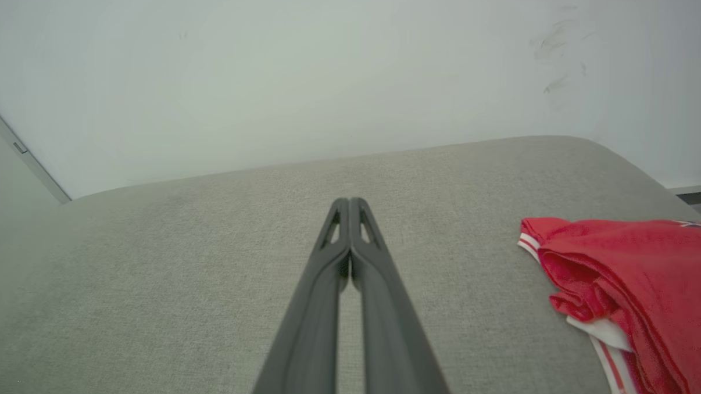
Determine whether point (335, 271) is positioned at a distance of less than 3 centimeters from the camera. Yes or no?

No

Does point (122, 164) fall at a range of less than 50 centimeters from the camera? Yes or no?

No

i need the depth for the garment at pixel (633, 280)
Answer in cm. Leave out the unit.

18.5

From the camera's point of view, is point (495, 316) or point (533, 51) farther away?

point (533, 51)

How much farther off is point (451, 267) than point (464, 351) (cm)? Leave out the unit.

5.7

